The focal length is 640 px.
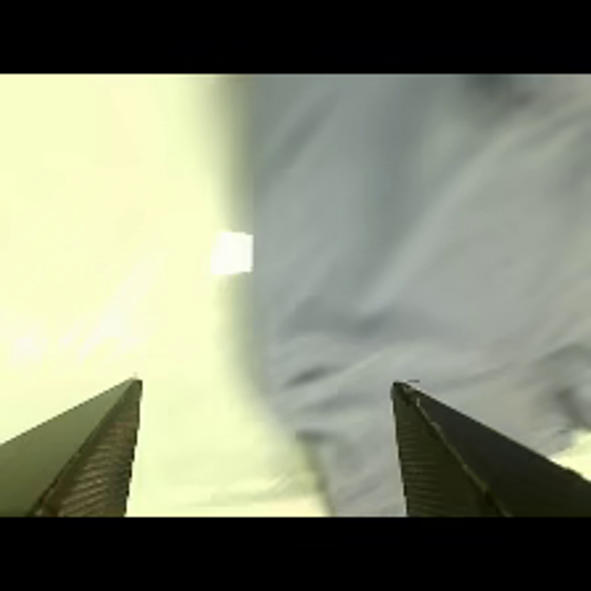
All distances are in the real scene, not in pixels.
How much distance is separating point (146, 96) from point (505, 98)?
0.128 m

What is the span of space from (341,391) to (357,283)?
0.226 ft

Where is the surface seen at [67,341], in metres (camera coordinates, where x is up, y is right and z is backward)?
(-0.013, -0.074, -0.225)

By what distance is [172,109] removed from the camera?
184 millimetres

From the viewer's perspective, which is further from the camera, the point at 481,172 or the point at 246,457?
the point at 246,457

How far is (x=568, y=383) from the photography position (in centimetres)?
39.2

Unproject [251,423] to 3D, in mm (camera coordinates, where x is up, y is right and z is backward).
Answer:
(-55, -11, -297)

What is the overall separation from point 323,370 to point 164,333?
83mm

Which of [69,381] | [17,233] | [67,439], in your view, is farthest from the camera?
[69,381]

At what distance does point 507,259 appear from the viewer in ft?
0.933

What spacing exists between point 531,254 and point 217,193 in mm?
159

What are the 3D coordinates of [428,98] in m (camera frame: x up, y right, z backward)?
(0.070, 0.052, -0.213)

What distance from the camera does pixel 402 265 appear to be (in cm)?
26.1

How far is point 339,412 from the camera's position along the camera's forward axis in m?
0.318

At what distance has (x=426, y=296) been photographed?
0.919ft

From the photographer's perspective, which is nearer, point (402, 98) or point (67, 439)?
point (67, 439)

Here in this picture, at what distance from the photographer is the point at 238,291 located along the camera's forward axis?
0.239 metres

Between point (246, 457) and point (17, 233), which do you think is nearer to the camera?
point (17, 233)

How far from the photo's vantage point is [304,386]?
29.3cm

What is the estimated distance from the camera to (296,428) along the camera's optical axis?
0.314 m

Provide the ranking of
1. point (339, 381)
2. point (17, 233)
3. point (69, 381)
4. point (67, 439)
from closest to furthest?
point (67, 439) → point (17, 233) → point (69, 381) → point (339, 381)

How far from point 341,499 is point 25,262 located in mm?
259

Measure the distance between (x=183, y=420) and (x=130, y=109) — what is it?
145 mm
